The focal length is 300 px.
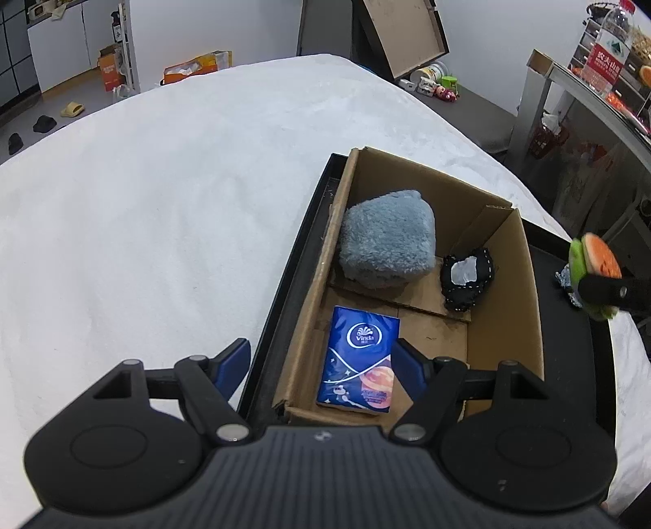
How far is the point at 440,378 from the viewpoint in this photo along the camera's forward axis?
8.3 centimetres

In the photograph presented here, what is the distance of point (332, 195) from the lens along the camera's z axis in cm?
32.9

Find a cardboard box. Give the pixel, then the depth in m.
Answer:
[525, 285], 0.189 m

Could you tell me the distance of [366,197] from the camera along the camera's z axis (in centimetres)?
26.1

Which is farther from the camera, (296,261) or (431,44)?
(431,44)

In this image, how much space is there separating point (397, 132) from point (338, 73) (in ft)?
0.852

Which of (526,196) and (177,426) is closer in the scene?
(177,426)

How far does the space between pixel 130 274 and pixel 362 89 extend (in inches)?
21.11

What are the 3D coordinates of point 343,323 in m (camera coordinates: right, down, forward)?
(0.016, 0.038, 0.215)

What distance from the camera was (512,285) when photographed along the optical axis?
20.7cm

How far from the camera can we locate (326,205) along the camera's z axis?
1.046 ft

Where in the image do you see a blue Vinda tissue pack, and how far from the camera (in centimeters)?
(358, 361), 20.2 centimeters

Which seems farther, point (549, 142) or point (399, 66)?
point (399, 66)

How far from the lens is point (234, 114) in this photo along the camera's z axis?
0.430 metres

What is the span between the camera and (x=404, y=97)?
0.528m

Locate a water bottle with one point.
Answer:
(610, 49)

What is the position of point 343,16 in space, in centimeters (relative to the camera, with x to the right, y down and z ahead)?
(11.0, -124.1, 107.9)

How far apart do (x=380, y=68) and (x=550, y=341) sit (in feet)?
2.335

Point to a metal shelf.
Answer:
(569, 81)

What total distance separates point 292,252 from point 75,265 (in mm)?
241

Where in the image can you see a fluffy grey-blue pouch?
(387, 239)

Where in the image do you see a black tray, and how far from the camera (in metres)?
[284,285], 0.247 metres

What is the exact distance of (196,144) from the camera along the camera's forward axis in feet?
1.235
